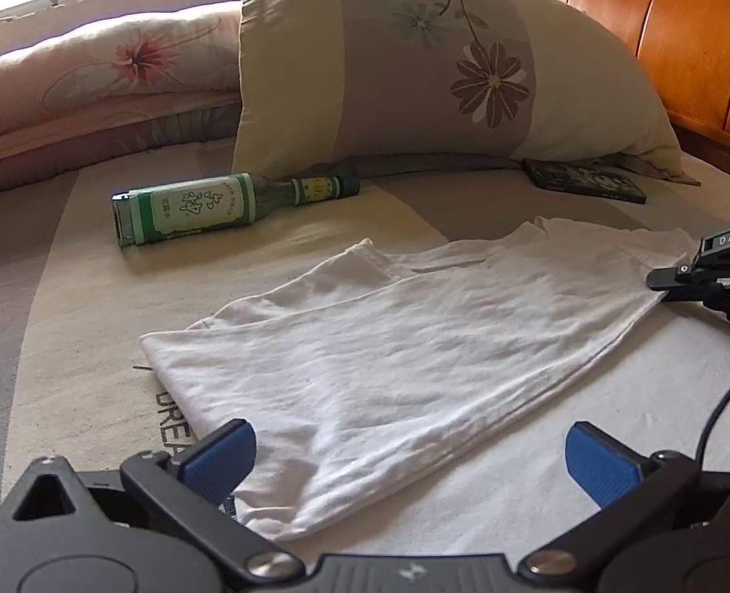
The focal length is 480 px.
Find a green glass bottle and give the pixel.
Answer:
(225, 204)

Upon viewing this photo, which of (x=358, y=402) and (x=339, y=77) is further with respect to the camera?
(x=339, y=77)

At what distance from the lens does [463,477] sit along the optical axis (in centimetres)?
20.7

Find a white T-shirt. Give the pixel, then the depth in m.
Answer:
(404, 342), 0.293 m

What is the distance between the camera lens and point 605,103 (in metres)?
0.561

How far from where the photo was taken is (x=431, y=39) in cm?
48.2

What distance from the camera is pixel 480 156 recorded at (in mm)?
561

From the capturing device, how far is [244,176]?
42.7cm

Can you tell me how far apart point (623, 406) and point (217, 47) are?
637 mm

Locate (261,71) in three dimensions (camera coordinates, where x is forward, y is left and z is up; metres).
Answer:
(0.470, 0.116, 0.243)

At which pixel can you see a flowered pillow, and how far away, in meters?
(430,61), 0.483 meters

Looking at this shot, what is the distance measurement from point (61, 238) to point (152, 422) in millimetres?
294

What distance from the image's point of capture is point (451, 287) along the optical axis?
34.4 centimetres

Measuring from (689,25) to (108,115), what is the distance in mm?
1130

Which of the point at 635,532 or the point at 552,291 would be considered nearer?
the point at 635,532

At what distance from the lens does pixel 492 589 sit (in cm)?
5.2

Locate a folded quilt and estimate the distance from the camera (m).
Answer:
[66,80], 0.497 m

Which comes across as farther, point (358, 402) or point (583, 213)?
point (583, 213)

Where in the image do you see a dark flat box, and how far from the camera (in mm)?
(587, 179), 549 mm

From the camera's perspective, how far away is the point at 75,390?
244 millimetres

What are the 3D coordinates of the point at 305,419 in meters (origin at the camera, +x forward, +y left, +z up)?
(0.237, 0.031, -0.062)

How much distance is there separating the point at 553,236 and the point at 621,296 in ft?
0.302
